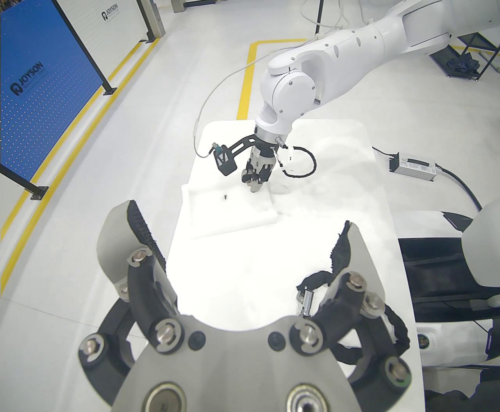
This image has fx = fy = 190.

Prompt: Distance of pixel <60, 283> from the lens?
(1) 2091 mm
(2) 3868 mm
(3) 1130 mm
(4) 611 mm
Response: 3

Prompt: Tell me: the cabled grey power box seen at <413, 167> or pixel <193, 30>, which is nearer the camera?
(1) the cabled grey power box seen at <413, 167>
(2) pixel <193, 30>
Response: 1

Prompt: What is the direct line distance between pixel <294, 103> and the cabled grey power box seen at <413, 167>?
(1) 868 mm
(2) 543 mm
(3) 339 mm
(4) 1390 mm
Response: 4

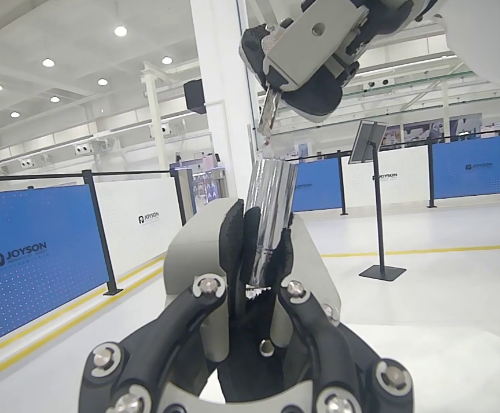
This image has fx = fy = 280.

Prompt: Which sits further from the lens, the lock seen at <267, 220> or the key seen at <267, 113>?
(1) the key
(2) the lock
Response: 1

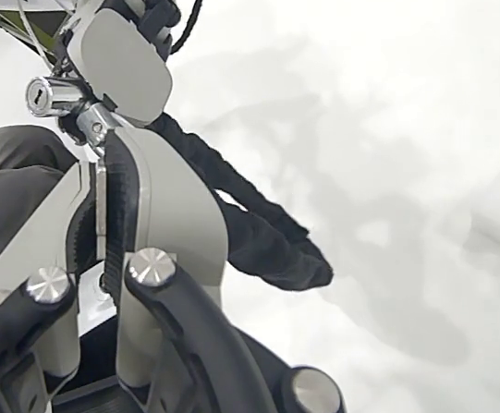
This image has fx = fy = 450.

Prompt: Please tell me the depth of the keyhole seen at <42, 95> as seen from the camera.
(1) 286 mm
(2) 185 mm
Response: 2

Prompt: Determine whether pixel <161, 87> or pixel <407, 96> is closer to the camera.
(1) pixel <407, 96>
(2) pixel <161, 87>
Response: 2

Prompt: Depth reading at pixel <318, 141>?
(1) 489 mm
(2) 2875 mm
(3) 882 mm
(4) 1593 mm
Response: 1

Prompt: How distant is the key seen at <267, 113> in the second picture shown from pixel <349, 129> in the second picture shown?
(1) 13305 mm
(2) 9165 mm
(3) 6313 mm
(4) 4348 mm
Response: 3

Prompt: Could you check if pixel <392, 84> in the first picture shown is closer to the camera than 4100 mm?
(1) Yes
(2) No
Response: 1

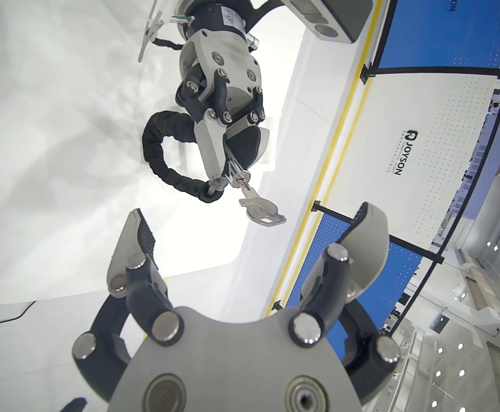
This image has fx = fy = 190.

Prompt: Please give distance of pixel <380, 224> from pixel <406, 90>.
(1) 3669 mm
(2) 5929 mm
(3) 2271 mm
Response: 3

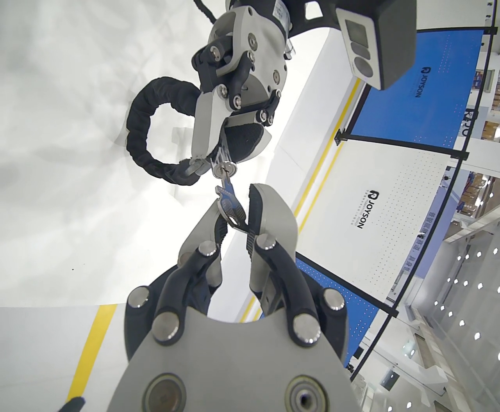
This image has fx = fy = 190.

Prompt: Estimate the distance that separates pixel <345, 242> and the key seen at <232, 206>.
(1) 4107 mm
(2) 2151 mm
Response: 2

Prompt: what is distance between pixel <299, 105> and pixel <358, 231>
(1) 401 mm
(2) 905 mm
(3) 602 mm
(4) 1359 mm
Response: 4

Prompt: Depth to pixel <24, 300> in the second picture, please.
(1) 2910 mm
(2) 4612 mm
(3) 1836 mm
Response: 3

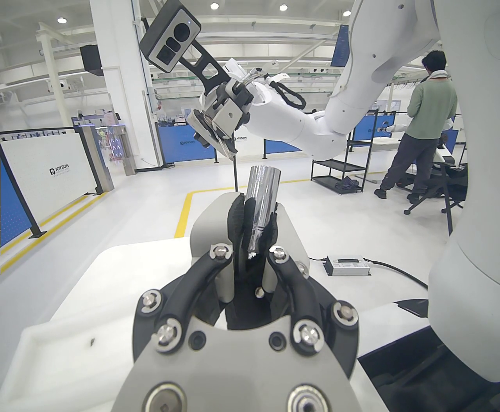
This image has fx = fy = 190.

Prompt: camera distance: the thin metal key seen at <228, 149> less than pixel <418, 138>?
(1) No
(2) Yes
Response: 2

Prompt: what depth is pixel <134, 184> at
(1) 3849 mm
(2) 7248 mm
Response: 1

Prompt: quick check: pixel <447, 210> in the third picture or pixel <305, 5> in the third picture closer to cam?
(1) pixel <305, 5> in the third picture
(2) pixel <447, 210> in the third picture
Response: 2

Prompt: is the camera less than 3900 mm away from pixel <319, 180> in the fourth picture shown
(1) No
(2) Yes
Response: 2

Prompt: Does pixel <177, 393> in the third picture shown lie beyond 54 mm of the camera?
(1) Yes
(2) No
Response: 1

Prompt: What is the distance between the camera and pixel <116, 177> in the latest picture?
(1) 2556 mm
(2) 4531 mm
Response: 2

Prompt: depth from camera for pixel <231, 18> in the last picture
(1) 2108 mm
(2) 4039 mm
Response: 2

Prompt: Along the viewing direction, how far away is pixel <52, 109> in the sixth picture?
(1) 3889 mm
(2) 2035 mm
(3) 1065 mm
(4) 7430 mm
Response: 1

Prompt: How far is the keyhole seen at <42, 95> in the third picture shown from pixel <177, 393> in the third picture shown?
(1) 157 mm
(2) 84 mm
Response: 1

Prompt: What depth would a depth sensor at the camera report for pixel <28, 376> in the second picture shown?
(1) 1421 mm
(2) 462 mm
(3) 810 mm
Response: 1

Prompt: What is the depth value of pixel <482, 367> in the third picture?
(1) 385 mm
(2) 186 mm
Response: 1

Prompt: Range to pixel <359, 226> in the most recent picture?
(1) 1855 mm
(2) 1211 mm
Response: 1

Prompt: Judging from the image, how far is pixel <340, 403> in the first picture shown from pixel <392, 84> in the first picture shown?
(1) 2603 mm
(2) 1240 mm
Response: 1

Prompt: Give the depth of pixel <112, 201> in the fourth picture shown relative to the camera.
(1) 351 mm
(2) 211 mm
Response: 1

